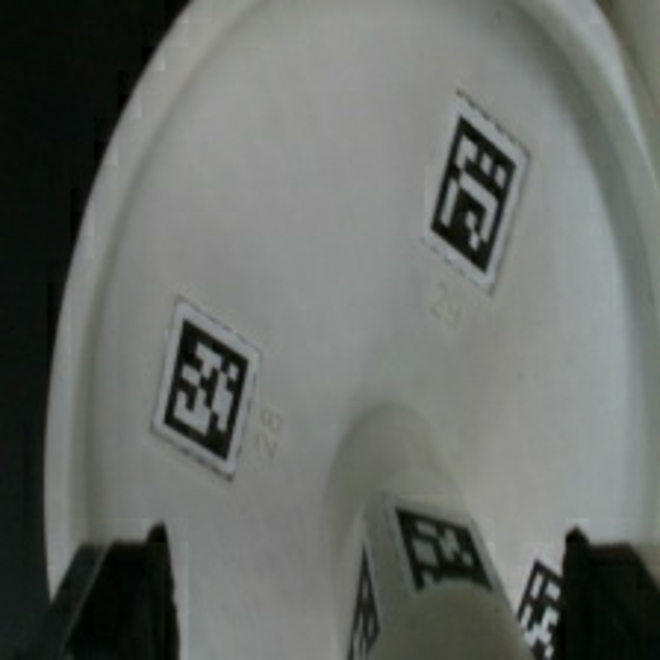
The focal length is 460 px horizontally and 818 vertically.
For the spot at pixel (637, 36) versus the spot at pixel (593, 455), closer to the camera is the spot at pixel (637, 36).
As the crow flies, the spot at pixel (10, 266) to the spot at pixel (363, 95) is 0.105 m.
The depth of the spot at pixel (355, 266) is 0.138 m.
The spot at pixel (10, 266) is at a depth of 0.134 m.
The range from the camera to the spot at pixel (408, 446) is 0.133 m.
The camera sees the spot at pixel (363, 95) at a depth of 0.131 m.
